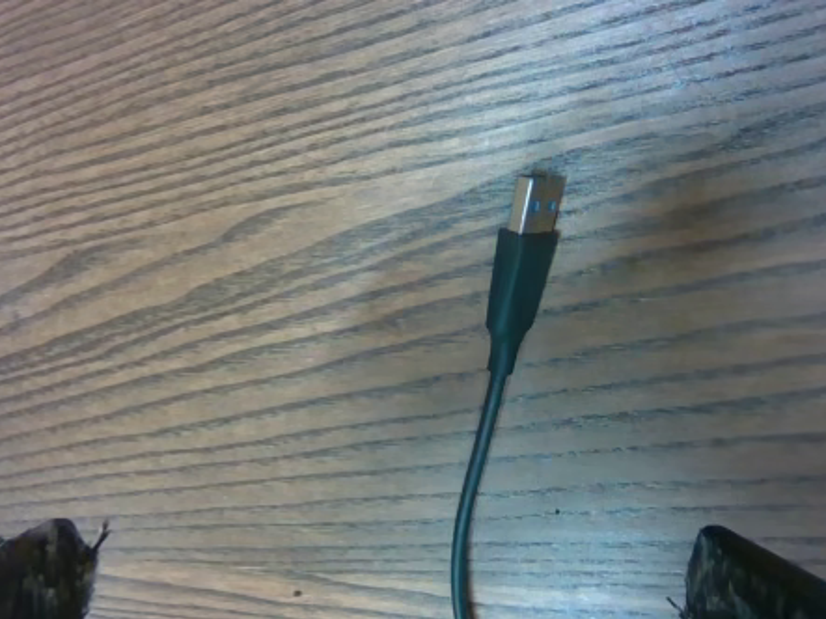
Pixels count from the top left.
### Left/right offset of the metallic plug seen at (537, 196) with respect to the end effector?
0.031 m right.

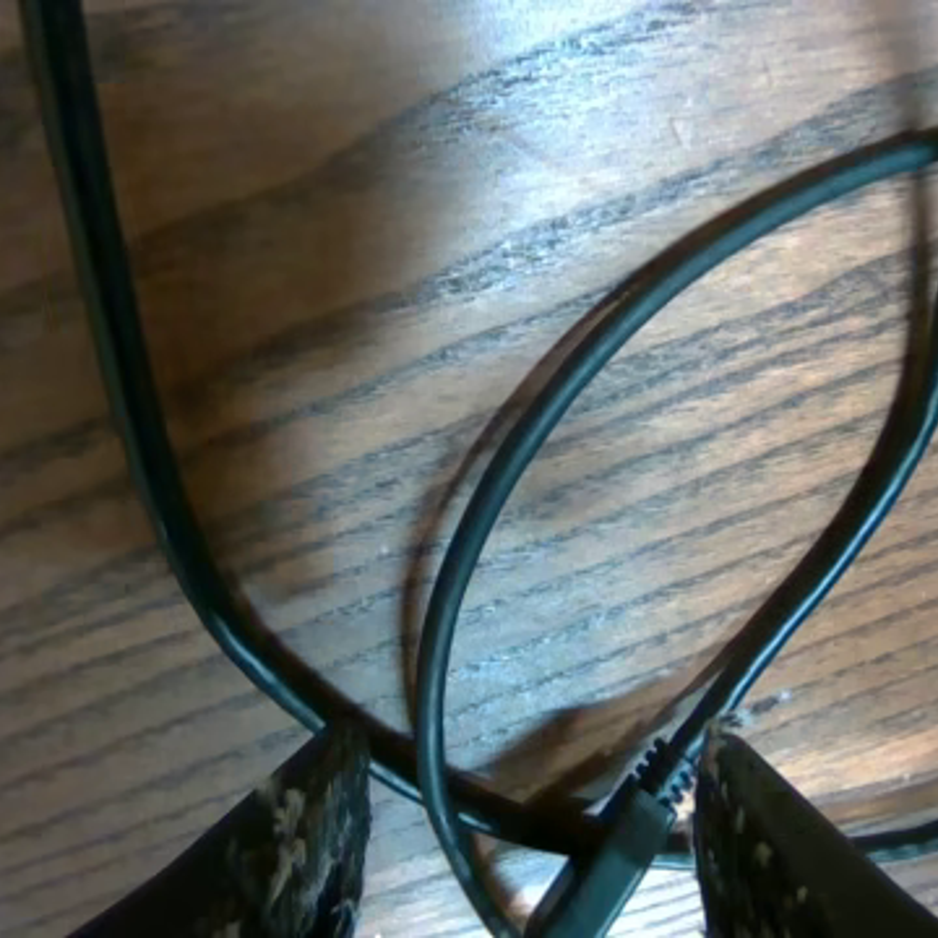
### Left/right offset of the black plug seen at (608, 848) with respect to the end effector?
0.011 m right.

